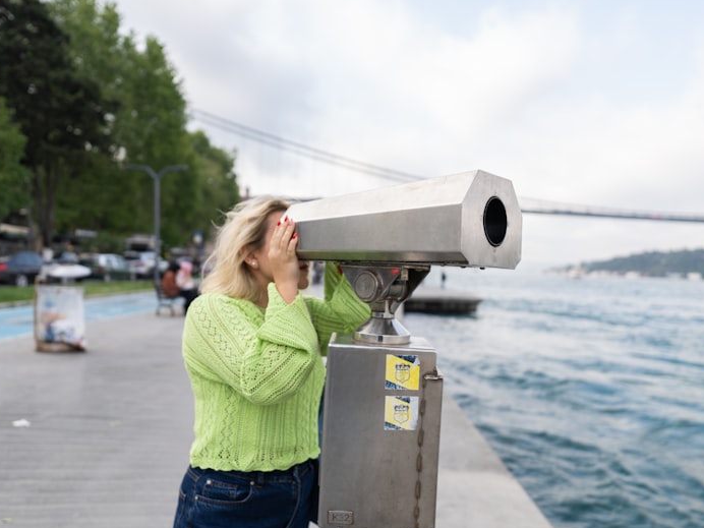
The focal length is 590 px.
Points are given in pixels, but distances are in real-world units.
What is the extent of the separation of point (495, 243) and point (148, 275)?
32151 millimetres

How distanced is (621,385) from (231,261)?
12191 mm

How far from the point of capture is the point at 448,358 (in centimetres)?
1445

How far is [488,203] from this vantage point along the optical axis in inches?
45.4

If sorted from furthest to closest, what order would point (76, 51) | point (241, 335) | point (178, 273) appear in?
point (76, 51), point (178, 273), point (241, 335)

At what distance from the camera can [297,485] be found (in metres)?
1.49

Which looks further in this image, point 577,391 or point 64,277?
point 64,277

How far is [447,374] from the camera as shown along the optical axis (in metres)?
12.2

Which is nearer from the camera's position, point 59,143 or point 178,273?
point 178,273

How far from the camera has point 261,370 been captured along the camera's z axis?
4.28 feet

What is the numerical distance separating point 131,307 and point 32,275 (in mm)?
7247

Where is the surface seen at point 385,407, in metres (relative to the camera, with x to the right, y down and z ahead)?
(0.07, 0.32, 1.28)

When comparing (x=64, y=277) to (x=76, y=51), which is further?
(x=76, y=51)

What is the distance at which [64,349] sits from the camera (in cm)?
842

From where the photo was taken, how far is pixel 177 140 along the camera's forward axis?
1281 inches

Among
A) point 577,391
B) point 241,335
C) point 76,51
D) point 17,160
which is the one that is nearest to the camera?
point 241,335

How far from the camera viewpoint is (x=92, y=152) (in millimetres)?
28226

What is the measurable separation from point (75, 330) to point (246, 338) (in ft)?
26.4

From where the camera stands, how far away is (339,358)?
1269 mm

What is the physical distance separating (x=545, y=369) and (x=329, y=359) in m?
13.3

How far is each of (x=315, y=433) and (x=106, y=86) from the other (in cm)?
3160

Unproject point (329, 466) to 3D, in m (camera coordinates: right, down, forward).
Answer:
(-0.05, 0.45, 1.30)

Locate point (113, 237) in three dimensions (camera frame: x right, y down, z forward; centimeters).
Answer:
(-1502, -163, 3761)
